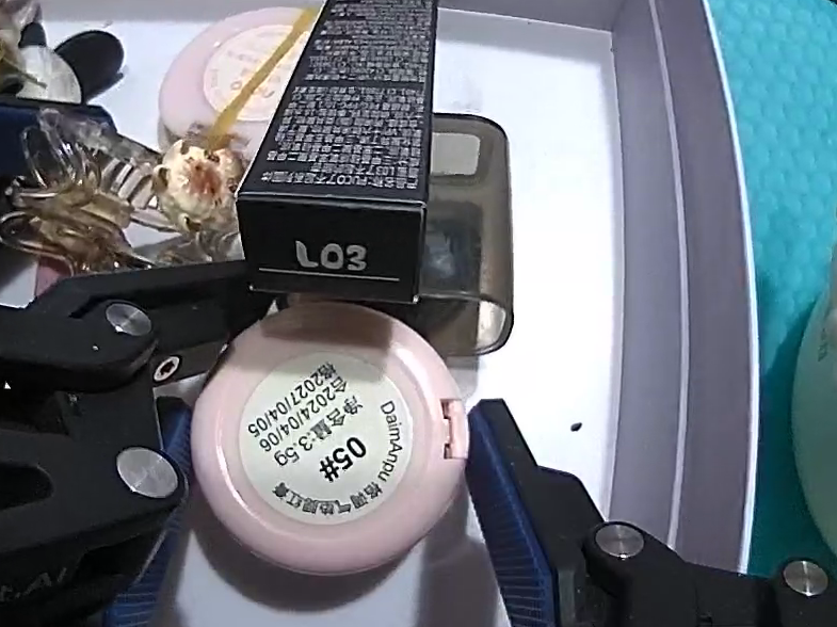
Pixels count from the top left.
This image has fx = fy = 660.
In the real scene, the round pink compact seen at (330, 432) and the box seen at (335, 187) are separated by 4.3 cm, point to point.
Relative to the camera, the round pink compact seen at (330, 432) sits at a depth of 10.5 cm.
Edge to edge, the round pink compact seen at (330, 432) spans 4.6 cm.
